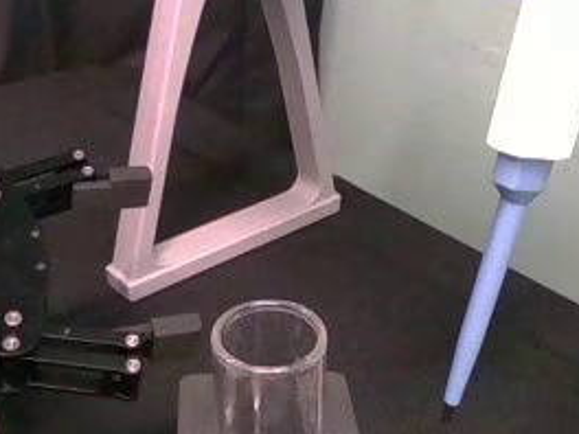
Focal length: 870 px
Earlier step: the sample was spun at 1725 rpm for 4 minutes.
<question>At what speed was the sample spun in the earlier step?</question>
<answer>The sample was spun at 1725 rpm.</answer>
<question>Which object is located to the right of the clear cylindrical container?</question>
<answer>A white and blue instrument resembling a pipette is to the right of the container.</answer>
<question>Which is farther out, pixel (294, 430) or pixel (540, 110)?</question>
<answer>pixel (540, 110)</answer>
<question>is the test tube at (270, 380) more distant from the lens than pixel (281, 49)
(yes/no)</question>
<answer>no</answer>
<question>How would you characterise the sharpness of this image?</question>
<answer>The image is somewhat soft and lacks fine detail, although the main objects remain recognisable.</answer>
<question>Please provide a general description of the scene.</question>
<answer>A black gripper extends from the left over a dark surface, with an open clear cylinder in the lower centre. A pale, pinkish-grey frame stands behind the cylinder, and a white and blue pipette-like instrument points downwards on the right. The background consists of dark material on the left and a pale panel on the right.</answer>
